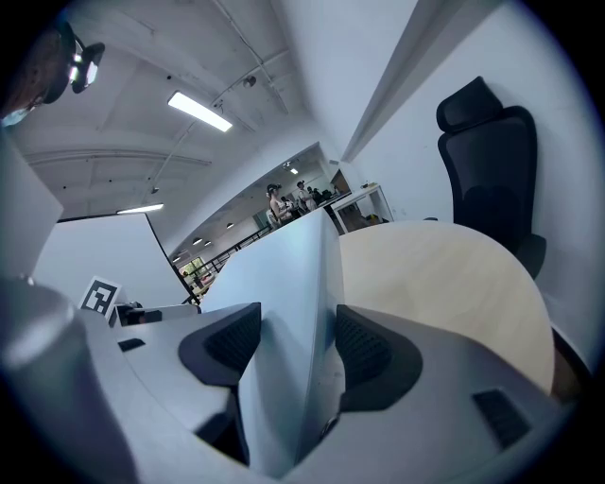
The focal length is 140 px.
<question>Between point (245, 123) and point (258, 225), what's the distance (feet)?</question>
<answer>Taking depth into account, point (245, 123) and point (258, 225) are 10.7 feet apart.</answer>
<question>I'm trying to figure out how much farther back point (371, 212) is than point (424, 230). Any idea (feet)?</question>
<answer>Measured from the camera, point (371, 212) sits behind point (424, 230) by 7.9 feet.</answer>
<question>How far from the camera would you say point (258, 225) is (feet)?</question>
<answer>The range from the camera to point (258, 225) is 16.5 feet.</answer>
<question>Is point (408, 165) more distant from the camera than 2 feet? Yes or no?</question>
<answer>yes</answer>
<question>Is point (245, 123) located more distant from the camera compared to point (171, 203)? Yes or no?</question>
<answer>no</answer>
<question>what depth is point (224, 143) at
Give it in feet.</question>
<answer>From where the picture was taken, point (224, 143) is about 9.7 feet away.</answer>
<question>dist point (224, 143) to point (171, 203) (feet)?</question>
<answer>As the crow flies, point (224, 143) to point (171, 203) is 9.6 feet.</answer>
